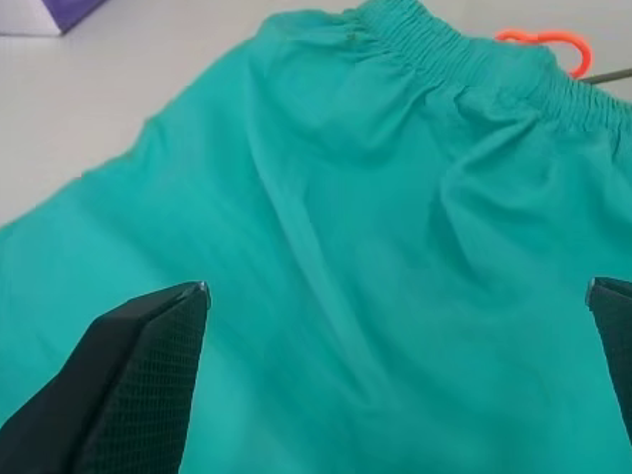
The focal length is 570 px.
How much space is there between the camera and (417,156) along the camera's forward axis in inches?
9.33

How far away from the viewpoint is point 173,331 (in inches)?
3.44

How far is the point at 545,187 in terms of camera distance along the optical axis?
0.203 metres

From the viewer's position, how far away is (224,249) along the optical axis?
23.5 cm

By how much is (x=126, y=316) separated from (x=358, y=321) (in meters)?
0.126

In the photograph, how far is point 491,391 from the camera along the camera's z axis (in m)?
0.172

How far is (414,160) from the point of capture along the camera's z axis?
0.236m

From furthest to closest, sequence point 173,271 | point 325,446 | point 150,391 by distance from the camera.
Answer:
point 173,271
point 325,446
point 150,391

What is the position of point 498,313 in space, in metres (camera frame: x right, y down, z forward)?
(0.062, 0.026, 0.185)

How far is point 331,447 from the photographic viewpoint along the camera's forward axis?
0.177 meters

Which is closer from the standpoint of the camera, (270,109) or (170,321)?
(170,321)

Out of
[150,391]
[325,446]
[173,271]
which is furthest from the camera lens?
[173,271]

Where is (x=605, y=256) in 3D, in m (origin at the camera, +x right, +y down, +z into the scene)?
(0.100, 0.007, 0.187)

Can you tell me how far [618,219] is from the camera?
0.190 meters

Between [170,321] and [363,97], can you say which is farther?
[363,97]

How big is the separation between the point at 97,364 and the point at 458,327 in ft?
0.455

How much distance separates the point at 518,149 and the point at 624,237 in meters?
0.054

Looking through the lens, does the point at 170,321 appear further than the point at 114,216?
No

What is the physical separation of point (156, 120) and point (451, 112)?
148mm

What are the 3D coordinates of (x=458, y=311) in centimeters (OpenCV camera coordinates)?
(4.9, 2.6, 19.0)

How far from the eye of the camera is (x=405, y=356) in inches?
7.34

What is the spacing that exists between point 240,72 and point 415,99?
88mm
